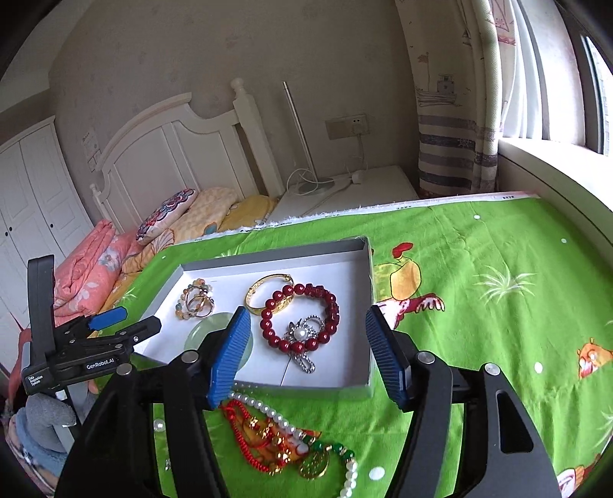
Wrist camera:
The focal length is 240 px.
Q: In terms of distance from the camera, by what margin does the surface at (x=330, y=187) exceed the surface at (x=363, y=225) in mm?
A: 554
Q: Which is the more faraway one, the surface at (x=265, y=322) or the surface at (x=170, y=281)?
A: surface at (x=170, y=281)
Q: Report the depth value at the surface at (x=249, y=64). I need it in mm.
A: 750
